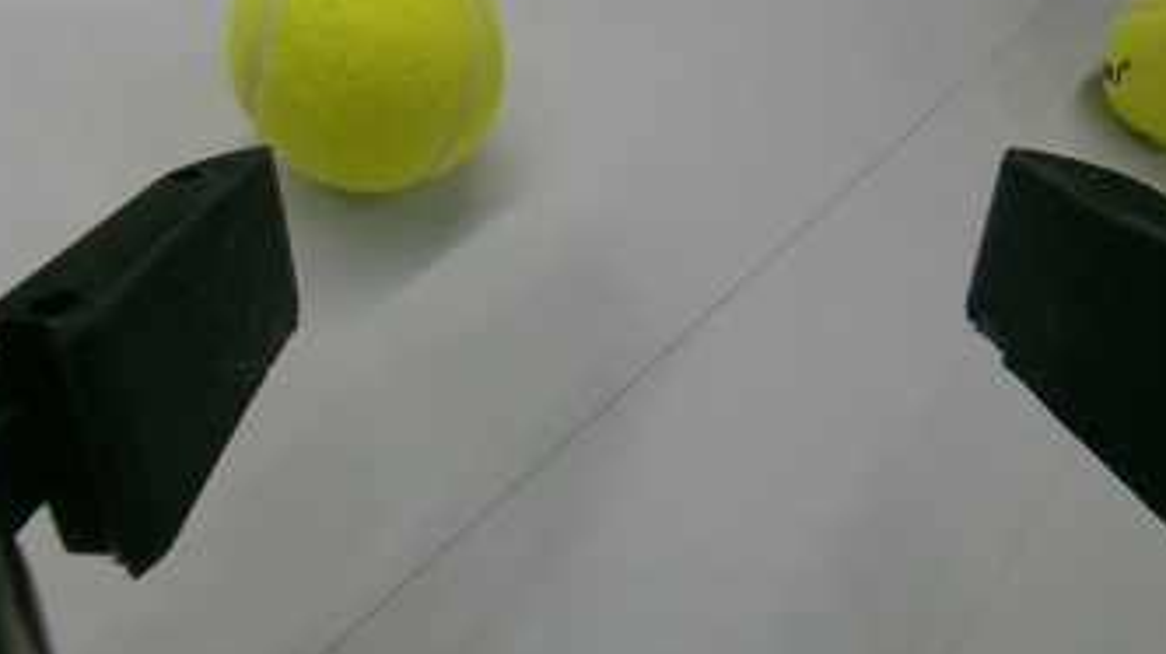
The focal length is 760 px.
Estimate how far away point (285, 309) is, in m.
0.091
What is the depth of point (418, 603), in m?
0.154
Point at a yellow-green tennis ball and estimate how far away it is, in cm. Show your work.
Location: (365, 36)
Endpoints: (229, 54), (502, 54)
Apparent size = 502 - 229 = 273 px
Physical size ≈ 6.1 cm
Depth = focal length × physical size / apparent size = 760 × 6.1 / 273 = 17.0 cm
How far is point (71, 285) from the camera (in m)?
0.064
